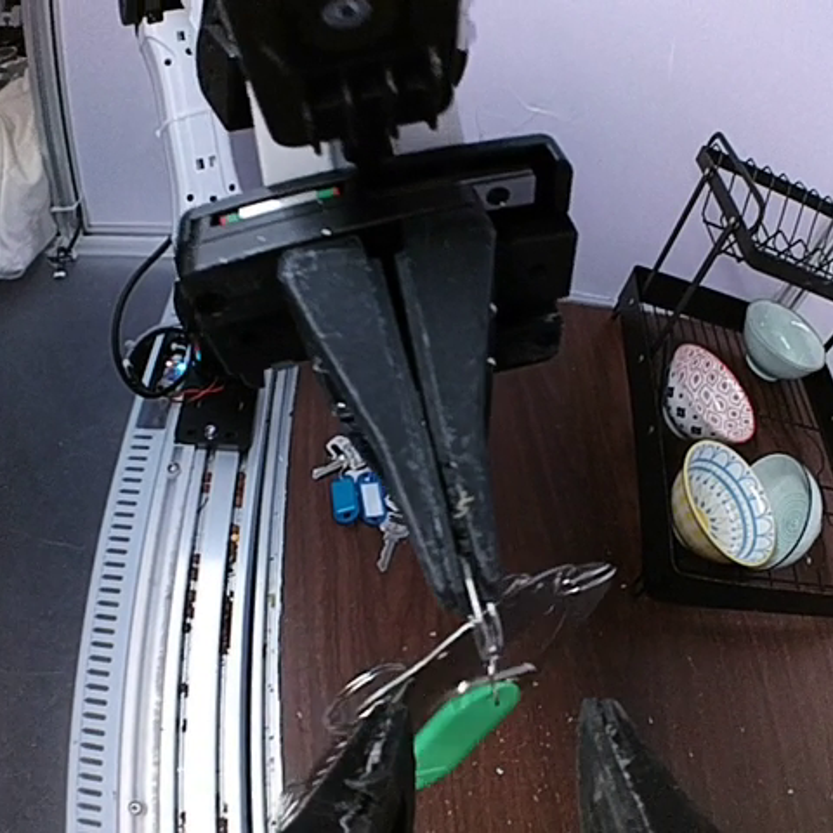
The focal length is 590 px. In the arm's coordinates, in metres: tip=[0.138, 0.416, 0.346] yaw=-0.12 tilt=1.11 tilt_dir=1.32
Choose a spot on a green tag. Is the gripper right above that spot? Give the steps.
Green tag: pixel (469, 715)
Spot straight below the gripper: (461, 745)
Gap right in the image ≈ 0.001 m
Gap up in the image ≈ 0.006 m
Image right, in the arm's axes = (cos(yaw), sin(yaw)) = (cos(-0.12), sin(-0.12)) = (0.993, -0.120)
Image up, in the arm's axes = (-sin(yaw), cos(yaw)) = (0.120, 0.993)
Move = gap right × image right + gap up × image up = 0.001 × (0.993, -0.120) + 0.006 × (0.120, 0.993) = (0.002, 0.006) m
Goal = tip + move = (0.138, 0.416) + (0.002, 0.006) = (0.140, 0.422) m
Length of the move = √(0.002² + 0.006²) = 0.006 m
Lined up (within 0.02 m)? 0.006 < 0.02, so yes
